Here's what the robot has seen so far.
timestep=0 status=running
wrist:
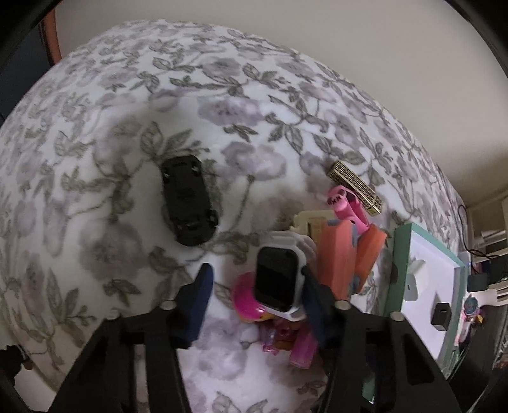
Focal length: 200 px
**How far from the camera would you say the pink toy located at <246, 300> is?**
0.125 m, roughly.

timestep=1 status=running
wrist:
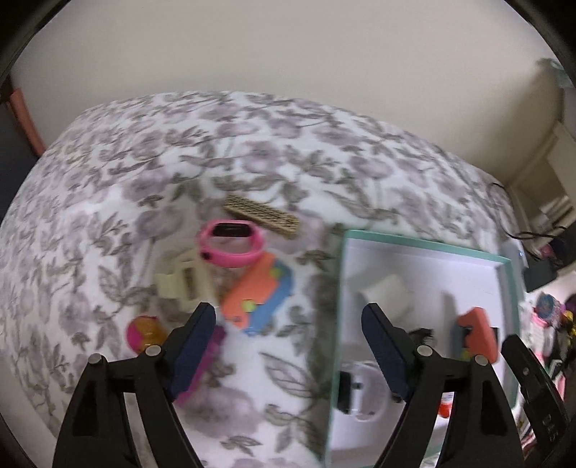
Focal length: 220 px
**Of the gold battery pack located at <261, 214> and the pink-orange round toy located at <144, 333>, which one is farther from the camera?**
That's the gold battery pack.

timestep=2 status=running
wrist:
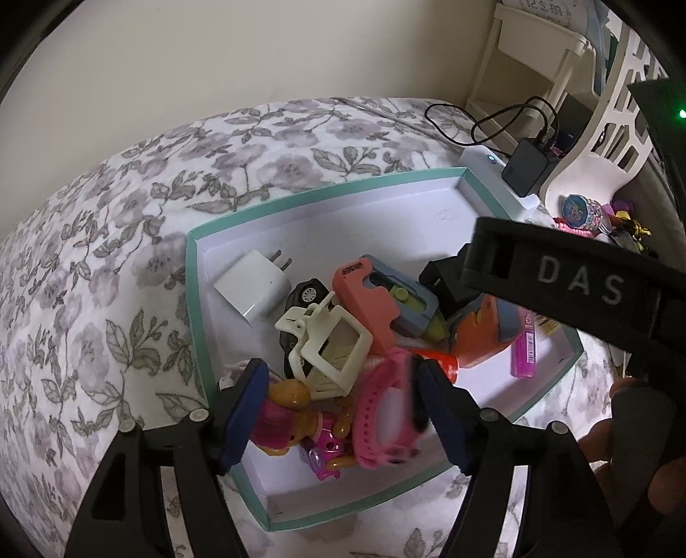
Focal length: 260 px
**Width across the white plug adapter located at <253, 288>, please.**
Just about 0.042 m.

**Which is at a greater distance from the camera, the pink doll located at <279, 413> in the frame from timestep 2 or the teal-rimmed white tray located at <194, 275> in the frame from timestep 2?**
The teal-rimmed white tray is farther.

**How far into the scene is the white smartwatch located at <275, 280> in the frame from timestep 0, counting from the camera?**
Roughly 0.107 m.

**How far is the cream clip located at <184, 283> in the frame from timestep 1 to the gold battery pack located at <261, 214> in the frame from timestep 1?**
approx 0.103 m

